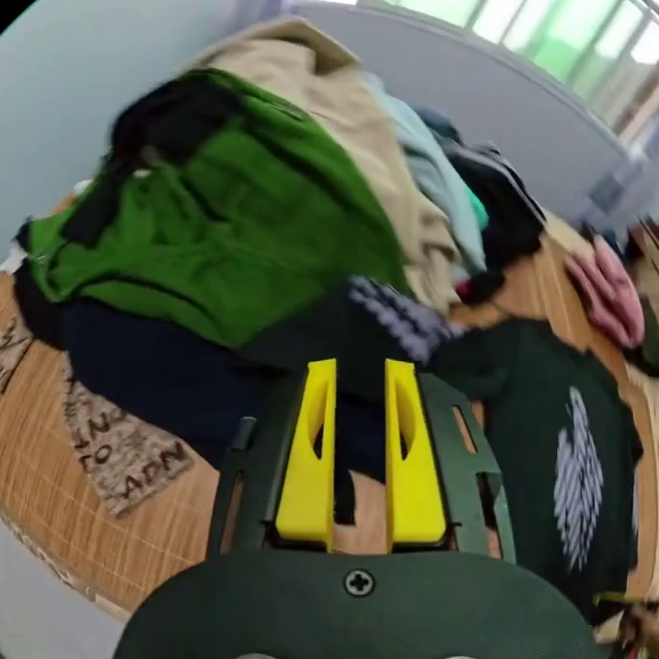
**Question:** distance camera the spot at pixel (233, 567)
Give it in cm. Roughly is fine.
**Answer:** about 4 cm

**Question:** camera to the spot at pixel (319, 574) distance pls
Give it in cm. Roughly is fine.
**Answer:** about 4 cm

**Question:** Say whether the spot at pixel (460, 193) sits closer to the lens than the spot at pixel (318, 581) does.
**Answer:** no

**Question:** Between the spot at pixel (227, 582) and the spot at pixel (468, 206), which is further from where the shot was taken?
**Answer:** the spot at pixel (468, 206)

**Question:** I want to know how far the spot at pixel (259, 575) is from the camera. Give it in cm. Roughly is fine.
**Answer:** about 4 cm

**Question:** Work out how far the spot at pixel (460, 193) is from the spot at pixel (468, 206). Give it in cm. Roughly is fine.
**Answer:** about 2 cm

